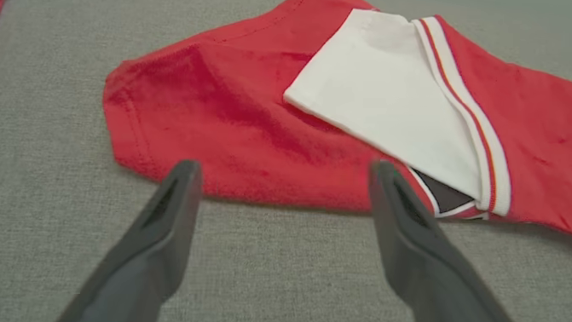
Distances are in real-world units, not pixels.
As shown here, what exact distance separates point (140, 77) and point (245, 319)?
140 mm

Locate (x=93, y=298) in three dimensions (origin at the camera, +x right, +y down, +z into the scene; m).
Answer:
(-0.030, 0.022, 0.065)

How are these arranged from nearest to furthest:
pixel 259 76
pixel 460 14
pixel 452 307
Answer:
pixel 452 307, pixel 259 76, pixel 460 14

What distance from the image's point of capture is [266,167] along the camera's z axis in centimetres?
21.4

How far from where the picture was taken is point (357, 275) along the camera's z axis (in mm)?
197

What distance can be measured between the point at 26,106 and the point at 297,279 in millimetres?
177

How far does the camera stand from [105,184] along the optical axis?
7.95 inches

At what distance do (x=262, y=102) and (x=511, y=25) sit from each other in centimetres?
34.3

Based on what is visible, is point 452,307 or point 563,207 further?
point 563,207

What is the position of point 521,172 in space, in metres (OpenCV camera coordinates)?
(0.127, 0.006, 0.227)

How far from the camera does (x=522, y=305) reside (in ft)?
0.674

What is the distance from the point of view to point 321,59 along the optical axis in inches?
10.11

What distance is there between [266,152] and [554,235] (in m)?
0.165

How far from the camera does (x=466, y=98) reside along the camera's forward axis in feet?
0.863

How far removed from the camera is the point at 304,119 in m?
0.226

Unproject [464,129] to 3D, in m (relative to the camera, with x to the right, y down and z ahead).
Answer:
(0.102, -0.018, 0.241)

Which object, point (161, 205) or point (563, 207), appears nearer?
point (161, 205)

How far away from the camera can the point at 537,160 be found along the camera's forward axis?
23.7 centimetres

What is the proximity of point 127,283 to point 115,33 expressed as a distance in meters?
0.262

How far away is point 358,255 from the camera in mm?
203

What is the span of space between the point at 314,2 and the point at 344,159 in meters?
0.167

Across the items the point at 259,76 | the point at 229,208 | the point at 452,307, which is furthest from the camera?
the point at 259,76

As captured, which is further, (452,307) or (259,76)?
(259,76)
